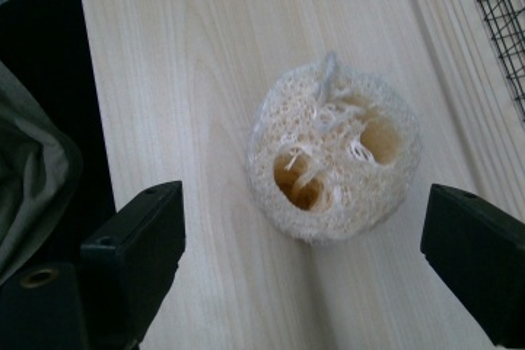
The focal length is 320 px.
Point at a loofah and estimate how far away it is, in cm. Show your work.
Location: (334, 174)
Opposite edges: (288, 233), (372, 76)
Size in pixels = sqrt((372 - 288)^2 + (233 - 76)^2) = 178 px
Real size ≈ 6.0 cm
Distance = focal length * real size / size in pixels = 320 * 6.0 / 178 = 10.8 cm
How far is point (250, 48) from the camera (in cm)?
19.9
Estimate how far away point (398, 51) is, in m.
0.193
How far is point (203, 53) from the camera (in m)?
0.200
